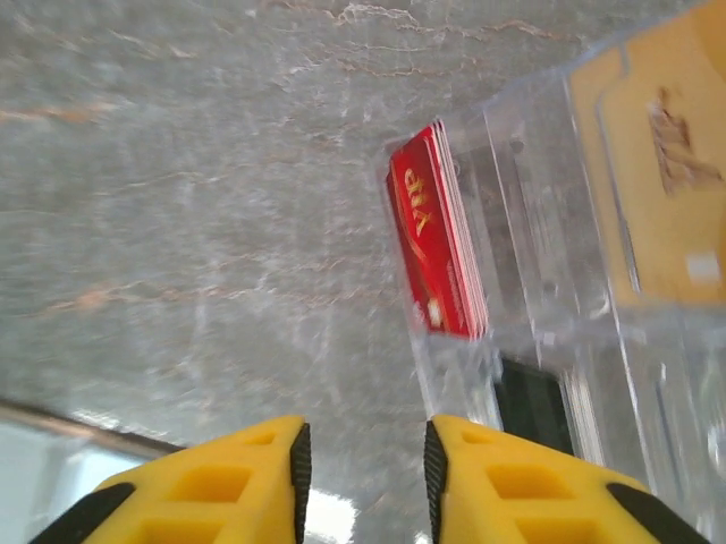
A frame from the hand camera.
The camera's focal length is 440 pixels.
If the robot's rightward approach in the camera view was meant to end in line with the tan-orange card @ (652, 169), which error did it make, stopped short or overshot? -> stopped short
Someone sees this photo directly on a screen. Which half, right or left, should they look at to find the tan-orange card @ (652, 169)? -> right
